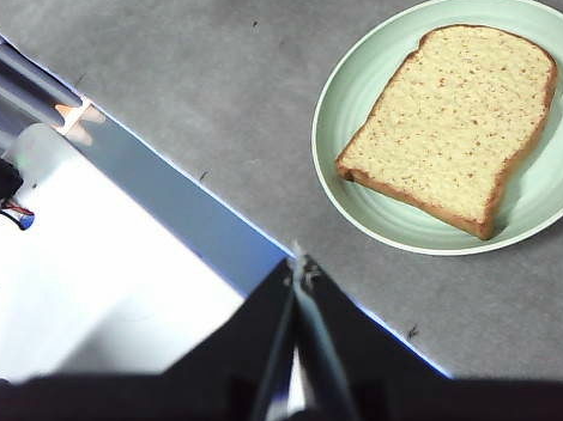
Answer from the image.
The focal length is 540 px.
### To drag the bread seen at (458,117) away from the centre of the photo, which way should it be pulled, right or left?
Right.

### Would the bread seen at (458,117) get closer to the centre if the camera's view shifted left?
No.

